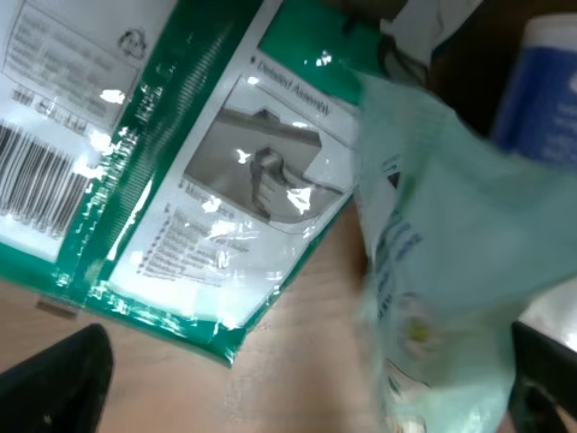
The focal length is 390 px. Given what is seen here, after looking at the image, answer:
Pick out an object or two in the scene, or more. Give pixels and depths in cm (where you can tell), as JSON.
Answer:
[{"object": "bag", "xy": [191, 181], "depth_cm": 12.8}, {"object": "pouch", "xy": [445, 265]}]

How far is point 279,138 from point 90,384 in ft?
0.27

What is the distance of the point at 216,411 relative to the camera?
0.21 metres

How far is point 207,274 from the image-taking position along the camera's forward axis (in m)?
0.15

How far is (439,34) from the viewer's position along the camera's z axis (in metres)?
0.11

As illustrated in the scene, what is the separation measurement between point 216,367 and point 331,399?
0.216ft

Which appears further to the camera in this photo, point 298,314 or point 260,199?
point 298,314

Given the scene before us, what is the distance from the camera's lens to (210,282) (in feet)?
0.51

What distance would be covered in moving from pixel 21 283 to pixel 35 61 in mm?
87

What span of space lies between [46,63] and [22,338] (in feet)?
0.42

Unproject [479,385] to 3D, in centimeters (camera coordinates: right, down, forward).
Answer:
(4.5, 4.0, 9.0)

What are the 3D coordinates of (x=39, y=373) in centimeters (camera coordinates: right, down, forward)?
(-4.6, 2.9, 7.2)

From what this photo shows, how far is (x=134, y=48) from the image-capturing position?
111mm

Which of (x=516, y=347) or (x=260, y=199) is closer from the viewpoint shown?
(x=516, y=347)

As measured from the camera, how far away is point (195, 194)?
13.0cm

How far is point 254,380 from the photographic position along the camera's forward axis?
20.0 centimetres

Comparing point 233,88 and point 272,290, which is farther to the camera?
point 272,290

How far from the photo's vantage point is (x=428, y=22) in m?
0.10
